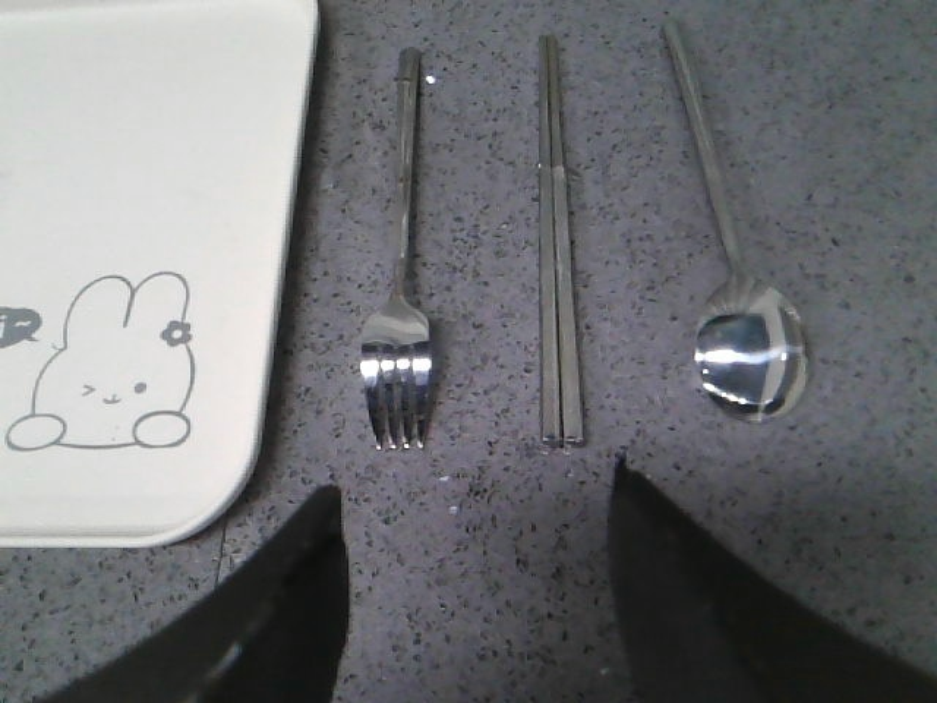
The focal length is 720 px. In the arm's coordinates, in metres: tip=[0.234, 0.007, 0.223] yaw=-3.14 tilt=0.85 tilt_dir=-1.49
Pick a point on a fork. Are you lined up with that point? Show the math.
Fork: at (396, 336)
Going straight down, the gripper lands at: (517, 619)
Offset right in the image ≈ -0.037 m
Offset up in the image ≈ 0.088 m
Image right, in the arm's axes = (cos(yaw), sin(yaw)) = (cos(-3.14), sin(-3.14)) = (-1.000, -0.002)
Image up, in the arm's axes = (-sin(yaw), cos(yaw)) = (0.002, -1.000)
Move = offset right × image right + offset up × image up = -0.037 × (-1.000, -0.002) + 0.088 × (0.002, -1.000) = (0.037, -0.088) m
New position = tip + move = (0.234, 0.007) + (0.037, -0.088) = (0.271, -0.081) m
Length of the move = √(0.037² + (-0.088)²) = 0.095 m
Lined up (within 0.02 m)? 0.095 ≥ 0.02, so no
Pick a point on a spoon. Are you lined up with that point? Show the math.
Spoon: at (750, 358)
Going straight down, the gripper lands at: (517, 619)
Offset right in the image ≈ 0.082 m
Offset up in the image ≈ 0.080 m
Image right, in the arm's axes = (cos(yaw), sin(yaw)) = (cos(-3.14), sin(-3.14)) = (-1.000, -0.002)
Image up, in the arm's axes = (-sin(yaw), cos(yaw)) = (0.002, -1.000)
Move = offset right × image right + offset up × image up = 0.082 × (-1.000, -0.002) + 0.080 × (0.002, -1.000) = (-0.082, -0.080) m
New position = tip + move = (0.234, 0.007) + (-0.082, -0.080) = (0.152, -0.073) m
Length of the move = √((-0.082)² + (-0.080)²) = 0.115 m
Lined up (within 0.02 m)? 0.115 ≥ 0.02, so no
